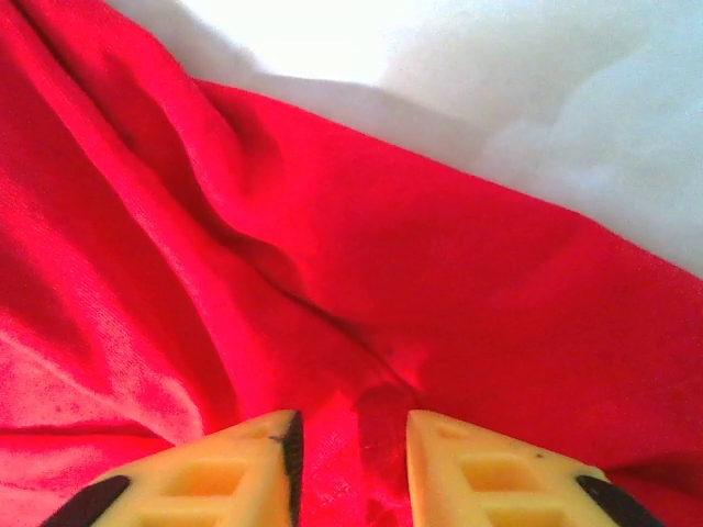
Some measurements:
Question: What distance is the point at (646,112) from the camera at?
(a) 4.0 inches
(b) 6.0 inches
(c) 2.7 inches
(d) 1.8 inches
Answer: (c) 2.7 inches

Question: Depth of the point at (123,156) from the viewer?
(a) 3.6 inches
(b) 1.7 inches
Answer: (a) 3.6 inches

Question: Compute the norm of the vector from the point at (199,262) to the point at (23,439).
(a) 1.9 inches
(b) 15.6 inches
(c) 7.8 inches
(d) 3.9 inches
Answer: (d) 3.9 inches

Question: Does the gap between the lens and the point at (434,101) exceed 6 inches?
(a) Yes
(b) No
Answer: (b) No

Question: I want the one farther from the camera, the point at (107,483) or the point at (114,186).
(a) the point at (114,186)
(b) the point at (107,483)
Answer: (a) the point at (114,186)

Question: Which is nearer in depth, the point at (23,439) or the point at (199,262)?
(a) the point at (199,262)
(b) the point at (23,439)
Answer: (a) the point at (199,262)

